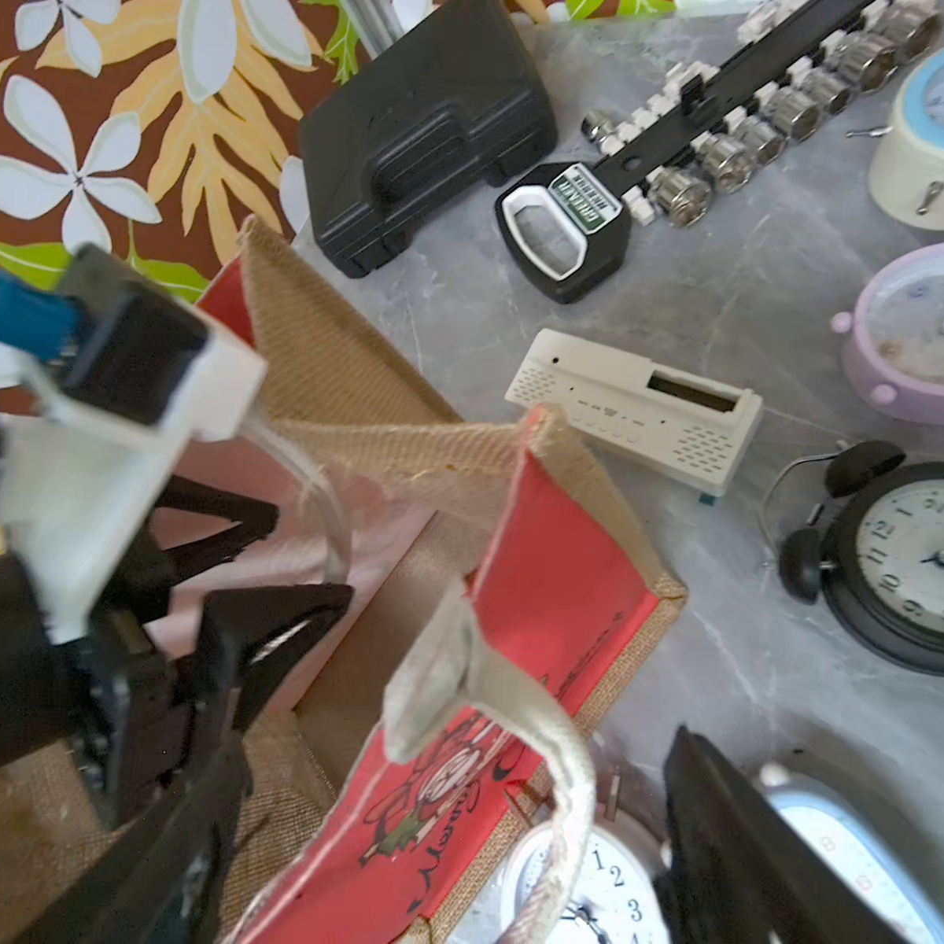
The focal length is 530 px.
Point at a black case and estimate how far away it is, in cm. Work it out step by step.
Position in the image: (441, 116)
Endpoints: (309, 203), (529, 56)
Size in the image = √((529 − 309)² + (203 − 56)²) = 265 px
Actual size ≈ 22.3 cm
Depth = focal length × actual size / size in the image = 530 × 22.3 / 265 = 44.6 cm
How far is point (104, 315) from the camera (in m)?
0.131
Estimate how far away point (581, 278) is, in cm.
39.5
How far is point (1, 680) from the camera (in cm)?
14.2
